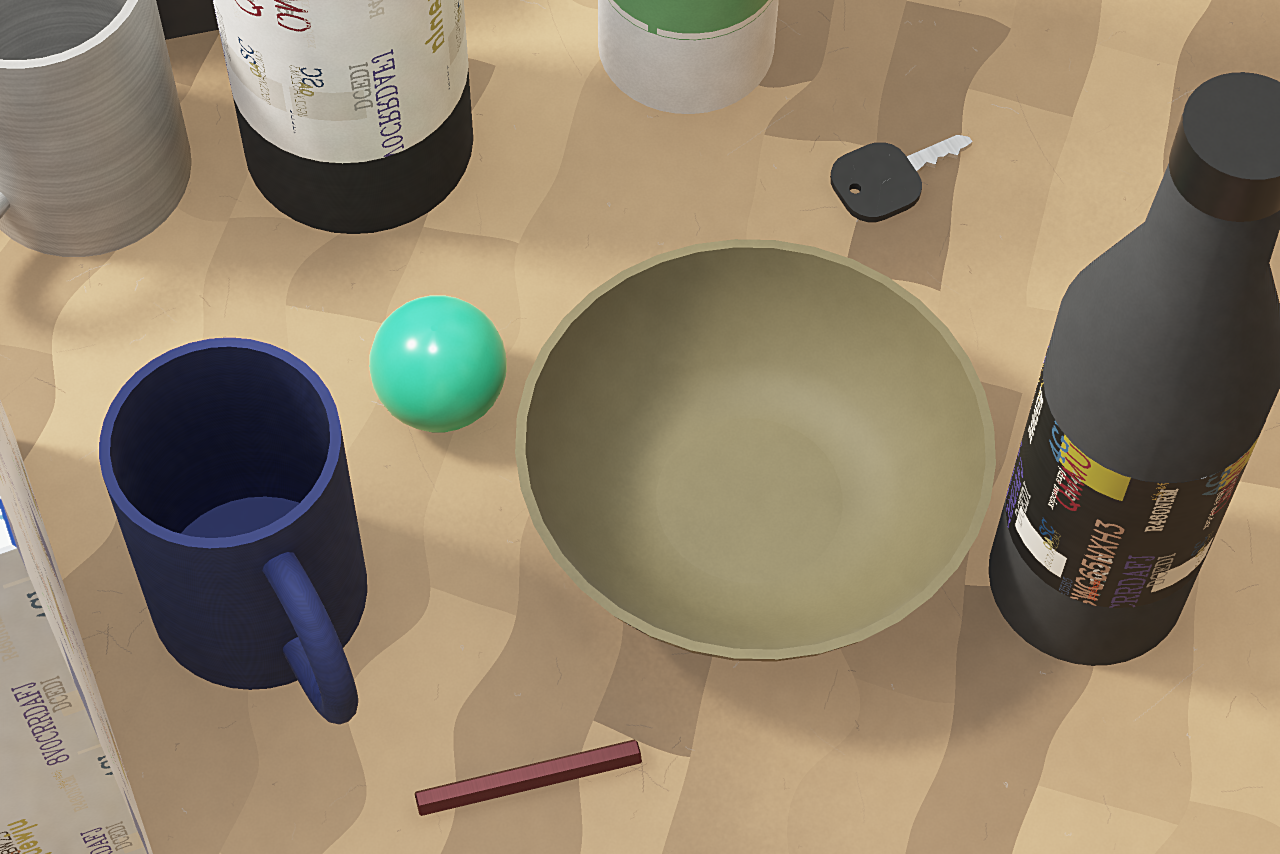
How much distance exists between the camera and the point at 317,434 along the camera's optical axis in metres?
0.756

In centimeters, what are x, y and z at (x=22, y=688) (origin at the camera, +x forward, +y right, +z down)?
(60.1, -14.0, 5.9)

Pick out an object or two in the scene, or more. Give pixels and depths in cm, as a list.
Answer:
- bowl [755, 449]: 82.0 cm
- ball [437, 363]: 79.3 cm

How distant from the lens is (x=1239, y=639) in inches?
31.30

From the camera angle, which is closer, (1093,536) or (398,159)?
(1093,536)

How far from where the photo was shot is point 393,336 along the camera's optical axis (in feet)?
2.623

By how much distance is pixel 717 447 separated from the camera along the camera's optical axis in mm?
821

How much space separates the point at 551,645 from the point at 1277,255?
0.893ft

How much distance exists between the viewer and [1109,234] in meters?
0.866

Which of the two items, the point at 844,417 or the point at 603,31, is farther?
the point at 603,31

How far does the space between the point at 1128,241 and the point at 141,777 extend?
12.71 inches

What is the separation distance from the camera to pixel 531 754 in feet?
2.540

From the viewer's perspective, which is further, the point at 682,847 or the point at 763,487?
the point at 763,487

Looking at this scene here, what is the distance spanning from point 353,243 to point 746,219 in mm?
128

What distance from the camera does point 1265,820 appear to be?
76.7 centimetres

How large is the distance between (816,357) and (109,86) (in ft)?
0.755

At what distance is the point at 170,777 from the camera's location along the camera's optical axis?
2.524 feet

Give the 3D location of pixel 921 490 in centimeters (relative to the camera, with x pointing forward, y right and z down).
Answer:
(80.1, 8.5, 1.9)
